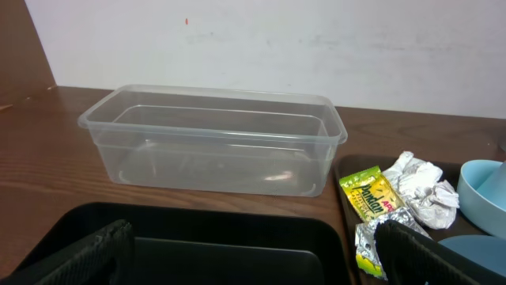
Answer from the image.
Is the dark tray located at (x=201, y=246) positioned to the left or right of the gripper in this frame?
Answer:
left
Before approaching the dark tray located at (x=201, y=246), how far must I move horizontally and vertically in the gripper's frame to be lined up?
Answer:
left: 5.7 cm; down: 14.6 cm
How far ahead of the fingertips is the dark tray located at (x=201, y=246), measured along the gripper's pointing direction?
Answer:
roughly 12.5 cm
